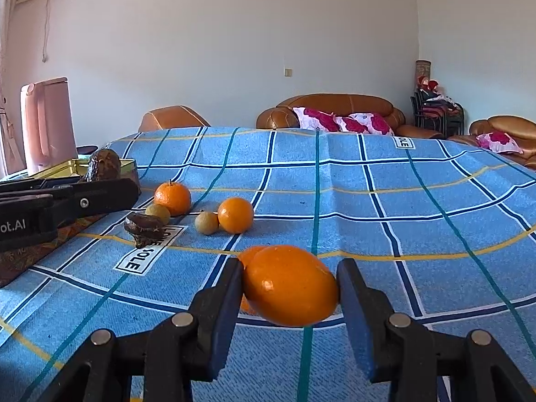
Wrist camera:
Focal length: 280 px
Operator: A horizontal line sweeps up the photo from the bottom edge. Which of the small orange near [235, 213] or the big round orange near [289, 286] does it touch first?
Robot: The big round orange.
Operator: Pulling a string tight with the big round orange near [289, 286] as the anchor and the dark wrinkled fruit near [146, 228] as the far end, which way does it stretch in the image, left or right?
Robot: Left.
Operator: Which side of the frame, right or left, would you cut away to lose the dark wrinkled fruit near [146, 228] while keeping the big round orange near [289, 286]?
Robot: Left.
Operator: Suppose a radar at the camera lens pinged once. Would the echo off the small orange near [235, 213] arrive after the echo off the big round orange near [289, 286]?
Robot: Yes.
Operator: Sorting items by how far they are from the camera, farthest first, does the dark wrinkled fruit near [146, 228] come after the big round orange near [289, 286]?
Robot: No.
